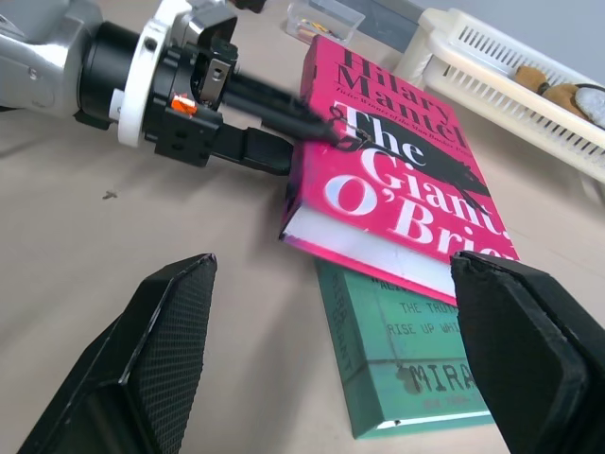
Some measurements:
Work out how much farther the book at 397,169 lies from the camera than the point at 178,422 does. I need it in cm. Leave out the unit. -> 17.2
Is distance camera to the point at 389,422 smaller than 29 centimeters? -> yes
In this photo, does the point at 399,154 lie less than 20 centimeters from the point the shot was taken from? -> no
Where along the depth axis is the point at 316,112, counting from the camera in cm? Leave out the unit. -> 22.6
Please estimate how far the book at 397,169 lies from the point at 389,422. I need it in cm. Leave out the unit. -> 15.1
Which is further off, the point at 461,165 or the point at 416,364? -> point at 461,165
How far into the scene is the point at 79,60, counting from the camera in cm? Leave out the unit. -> 17.4
